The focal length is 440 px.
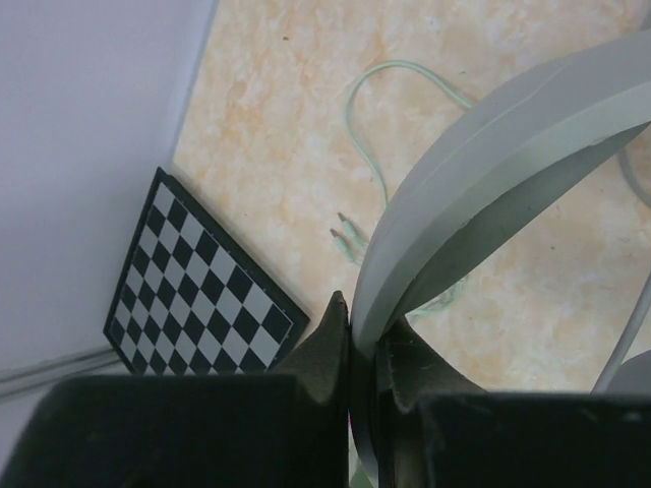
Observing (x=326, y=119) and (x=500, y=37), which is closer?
(x=500, y=37)

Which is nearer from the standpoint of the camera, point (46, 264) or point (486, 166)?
point (486, 166)

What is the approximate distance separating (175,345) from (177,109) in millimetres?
325

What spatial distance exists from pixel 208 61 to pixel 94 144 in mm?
178

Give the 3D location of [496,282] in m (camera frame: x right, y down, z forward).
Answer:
(0.149, 0.033, 0.369)

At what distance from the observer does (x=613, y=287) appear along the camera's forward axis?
1.032 feet

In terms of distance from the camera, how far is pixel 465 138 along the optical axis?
0.297ft

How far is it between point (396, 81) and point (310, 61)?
11.1 centimetres

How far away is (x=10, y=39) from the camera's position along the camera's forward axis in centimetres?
46.9

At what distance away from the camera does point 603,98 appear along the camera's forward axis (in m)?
0.071

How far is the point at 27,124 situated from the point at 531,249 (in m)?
0.548

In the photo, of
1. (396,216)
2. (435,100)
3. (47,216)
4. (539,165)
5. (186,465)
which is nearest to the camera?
(186,465)

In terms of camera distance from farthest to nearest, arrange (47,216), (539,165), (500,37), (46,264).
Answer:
(46,264) > (47,216) > (500,37) > (539,165)

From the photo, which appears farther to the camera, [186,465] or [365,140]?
[365,140]

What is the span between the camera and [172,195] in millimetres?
609

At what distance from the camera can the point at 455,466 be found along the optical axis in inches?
1.25

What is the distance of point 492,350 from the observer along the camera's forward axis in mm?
377

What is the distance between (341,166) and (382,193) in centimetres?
6.1

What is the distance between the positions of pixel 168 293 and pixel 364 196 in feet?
1.108

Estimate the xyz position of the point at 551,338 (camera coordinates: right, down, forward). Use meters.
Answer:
(0.187, 0.078, 0.345)

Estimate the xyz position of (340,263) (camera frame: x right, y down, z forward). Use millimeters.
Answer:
(17, 21, 471)

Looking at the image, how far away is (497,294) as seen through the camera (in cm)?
37.0

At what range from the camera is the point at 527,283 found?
354 millimetres
